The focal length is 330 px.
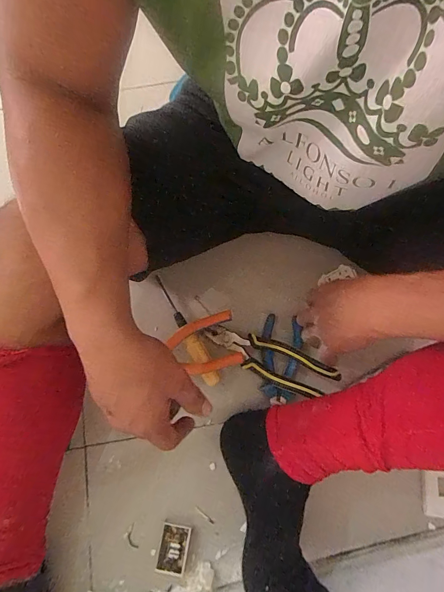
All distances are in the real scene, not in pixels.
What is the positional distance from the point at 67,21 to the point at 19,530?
1.611ft

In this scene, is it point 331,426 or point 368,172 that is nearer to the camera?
point 368,172

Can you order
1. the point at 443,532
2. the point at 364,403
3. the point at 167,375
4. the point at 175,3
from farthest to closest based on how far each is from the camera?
the point at 443,532 → the point at 364,403 → the point at 167,375 → the point at 175,3

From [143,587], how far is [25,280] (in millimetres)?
408

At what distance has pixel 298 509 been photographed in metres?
0.37

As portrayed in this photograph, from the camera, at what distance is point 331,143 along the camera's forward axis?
0.27 m

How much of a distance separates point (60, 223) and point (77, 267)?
0.04 metres

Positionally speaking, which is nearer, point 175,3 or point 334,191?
point 175,3

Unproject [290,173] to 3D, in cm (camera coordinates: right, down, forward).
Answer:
(7.0, -12.5, 33.4)

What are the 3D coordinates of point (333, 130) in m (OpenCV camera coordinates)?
(0.091, -0.135, 0.266)

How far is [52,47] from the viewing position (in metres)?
0.24

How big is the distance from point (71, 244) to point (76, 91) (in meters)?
0.12

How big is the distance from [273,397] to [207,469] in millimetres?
134

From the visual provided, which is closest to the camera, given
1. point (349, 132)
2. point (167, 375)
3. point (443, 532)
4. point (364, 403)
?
point (349, 132)

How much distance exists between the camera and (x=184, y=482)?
44.9cm

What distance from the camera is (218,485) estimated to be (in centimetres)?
44.4

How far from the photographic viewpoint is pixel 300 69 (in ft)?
0.73

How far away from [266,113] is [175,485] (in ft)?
1.50

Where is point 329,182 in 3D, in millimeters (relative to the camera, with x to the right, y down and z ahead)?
(98, -104, 299)

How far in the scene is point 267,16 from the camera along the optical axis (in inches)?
8.37

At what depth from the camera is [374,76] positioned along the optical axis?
215 mm

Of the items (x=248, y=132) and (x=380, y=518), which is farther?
(x=380, y=518)

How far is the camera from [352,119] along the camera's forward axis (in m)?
0.25
